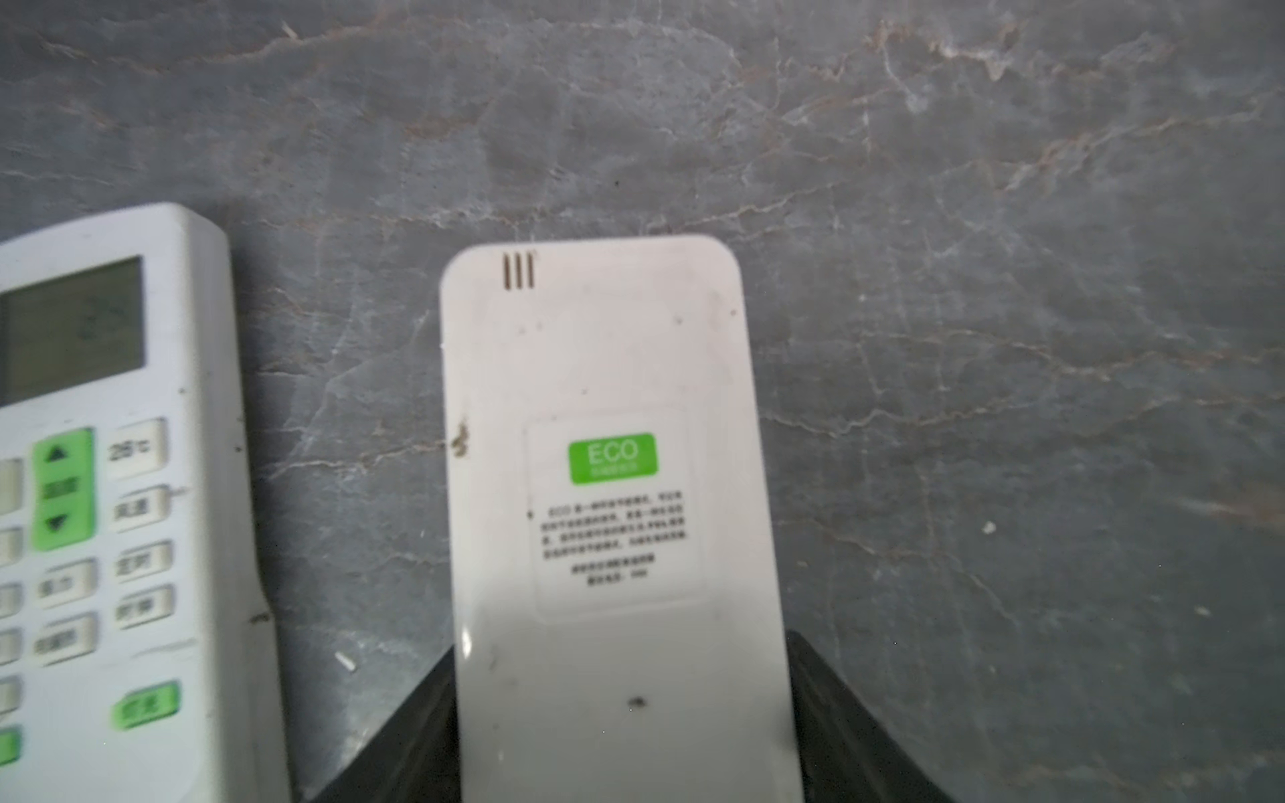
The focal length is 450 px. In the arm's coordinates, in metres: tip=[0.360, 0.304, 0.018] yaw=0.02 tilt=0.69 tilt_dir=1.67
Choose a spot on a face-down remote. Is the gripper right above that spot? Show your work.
Face-down remote: pixel (611, 488)
Spot straight below the gripper: (623, 655)
Error right in the image ≈ 0.000 m
Error up in the image ≈ 0.032 m
Image right, in the arm's axes = (cos(yaw), sin(yaw)) = (cos(0.02), sin(0.02)) = (1.000, 0.020)
Image up, in the arm's axes = (-sin(yaw), cos(yaw)) = (-0.020, 1.000)
Move = error right × image right + error up × image up = 0.000 × (1.000, 0.020) + 0.032 × (-0.020, 1.000) = (-0.001, 0.032) m
New position = tip + move = (0.360, 0.304) + (-0.001, 0.032) = (0.359, 0.336) m
Distance to move = √((-0.001)² + 0.032²) = 0.032 m
Lined up (within 0.02 m)? 0.032 ≥ 0.02, so no
